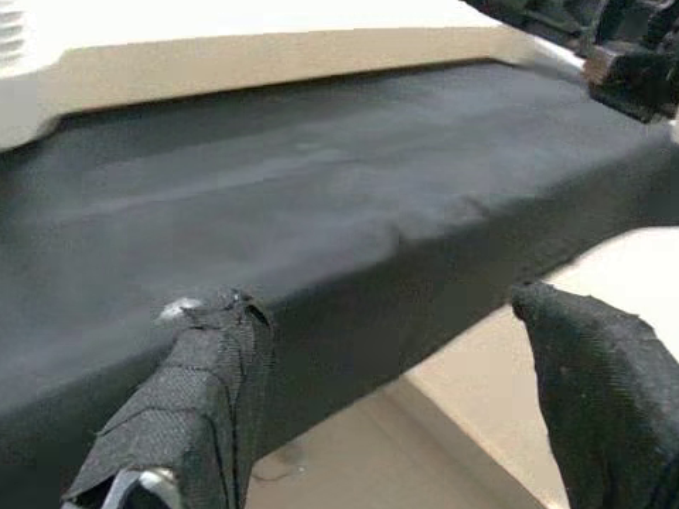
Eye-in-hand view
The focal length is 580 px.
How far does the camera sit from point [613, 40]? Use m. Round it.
0.18 m.

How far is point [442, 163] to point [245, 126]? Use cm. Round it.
11 cm.

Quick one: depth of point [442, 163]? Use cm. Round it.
32 cm.

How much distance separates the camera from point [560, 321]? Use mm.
89 mm.

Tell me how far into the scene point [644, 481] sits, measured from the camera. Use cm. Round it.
6 cm.

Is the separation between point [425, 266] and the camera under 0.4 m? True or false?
True.

